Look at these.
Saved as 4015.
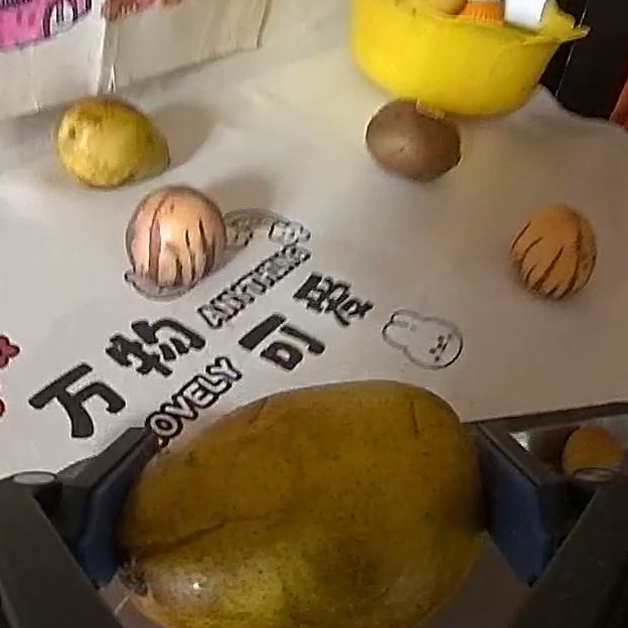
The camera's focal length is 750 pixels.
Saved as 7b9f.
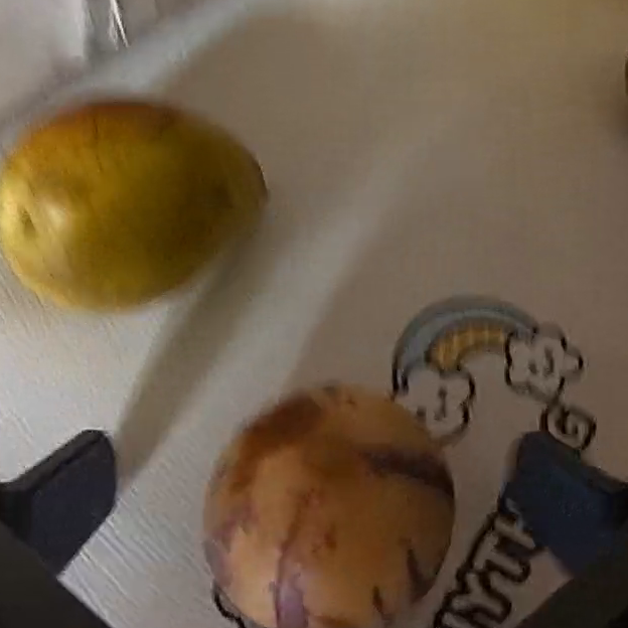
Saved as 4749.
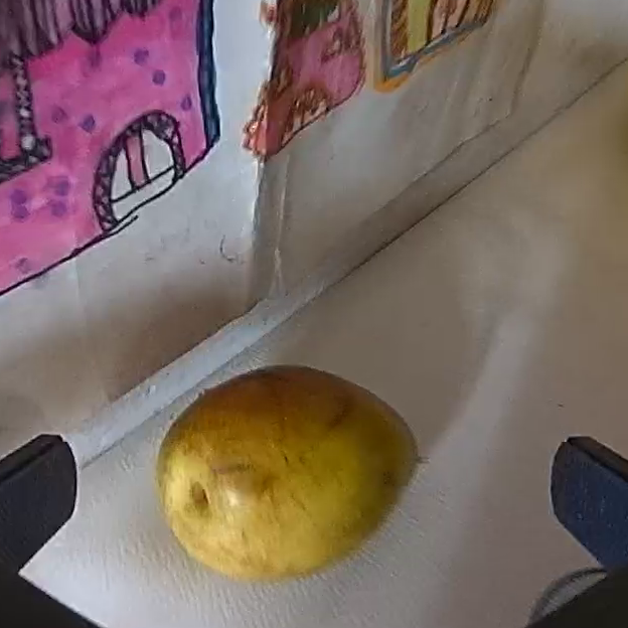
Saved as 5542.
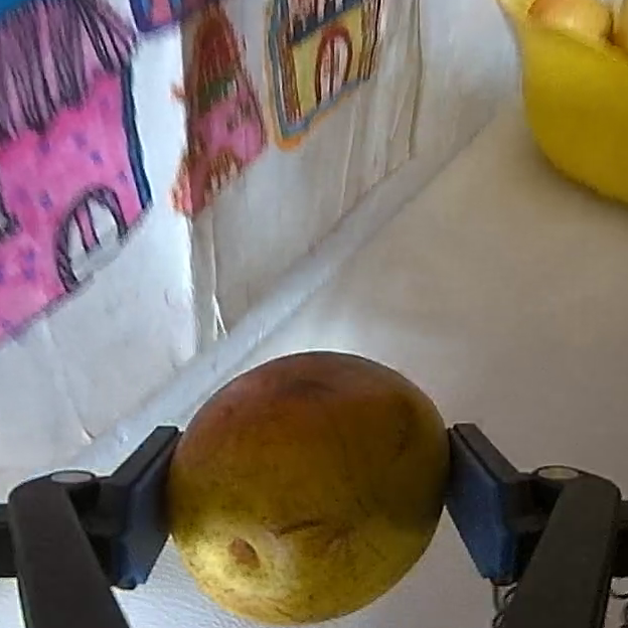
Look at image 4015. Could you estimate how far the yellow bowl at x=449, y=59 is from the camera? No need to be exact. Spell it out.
Twenty-two inches
